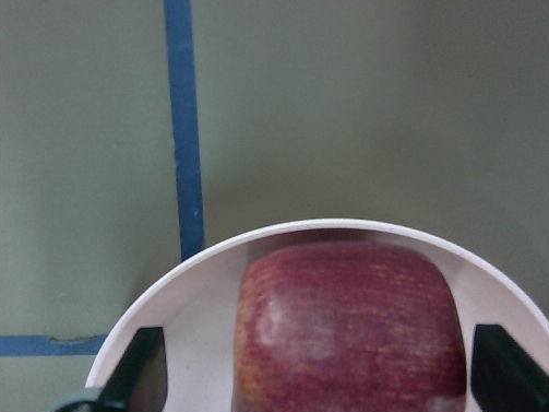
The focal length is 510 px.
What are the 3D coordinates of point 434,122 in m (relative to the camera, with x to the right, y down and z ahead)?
(0.061, -0.032, 0.196)

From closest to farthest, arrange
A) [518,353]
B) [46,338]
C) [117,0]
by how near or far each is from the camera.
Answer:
[518,353] < [117,0] < [46,338]

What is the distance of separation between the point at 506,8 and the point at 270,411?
16.1 cm

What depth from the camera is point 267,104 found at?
19.4cm

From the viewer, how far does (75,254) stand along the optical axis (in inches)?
8.22

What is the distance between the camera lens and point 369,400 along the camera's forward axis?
0.432 feet

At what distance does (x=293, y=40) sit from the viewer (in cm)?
18.9

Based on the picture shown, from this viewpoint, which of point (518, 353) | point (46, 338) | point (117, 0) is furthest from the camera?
point (46, 338)

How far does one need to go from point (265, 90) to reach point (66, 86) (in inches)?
2.95

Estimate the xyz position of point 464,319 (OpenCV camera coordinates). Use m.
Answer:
(0.076, 0.046, 0.203)

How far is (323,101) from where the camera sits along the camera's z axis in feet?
0.64

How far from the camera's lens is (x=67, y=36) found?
0.19 meters

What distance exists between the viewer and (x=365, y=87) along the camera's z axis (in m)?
0.19

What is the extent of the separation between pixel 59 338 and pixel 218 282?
3.12 inches

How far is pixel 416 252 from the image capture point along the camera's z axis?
162 millimetres

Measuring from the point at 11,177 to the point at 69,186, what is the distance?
23 millimetres

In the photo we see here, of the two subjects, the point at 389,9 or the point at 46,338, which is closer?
the point at 389,9

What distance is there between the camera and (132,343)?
0.13 meters

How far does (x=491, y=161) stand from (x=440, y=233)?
0.03m

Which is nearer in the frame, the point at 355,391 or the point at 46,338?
the point at 355,391

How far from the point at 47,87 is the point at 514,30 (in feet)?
0.57

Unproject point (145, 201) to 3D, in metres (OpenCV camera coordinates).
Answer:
(-0.051, -0.002, 0.203)

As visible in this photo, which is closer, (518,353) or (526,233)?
(518,353)
